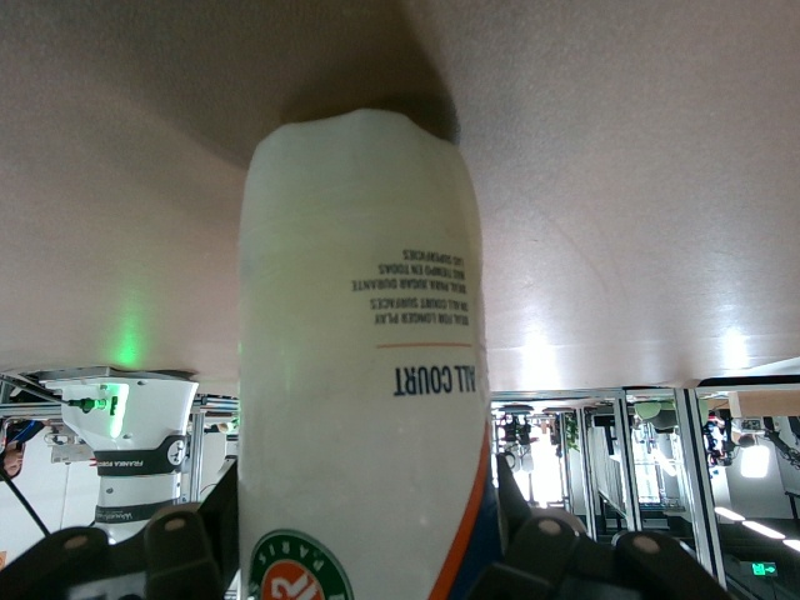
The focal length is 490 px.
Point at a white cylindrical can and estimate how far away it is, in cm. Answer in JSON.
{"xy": [365, 494], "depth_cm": 10.4}
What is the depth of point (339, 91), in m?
0.127
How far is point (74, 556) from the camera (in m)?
0.097
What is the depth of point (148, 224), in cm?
20.5
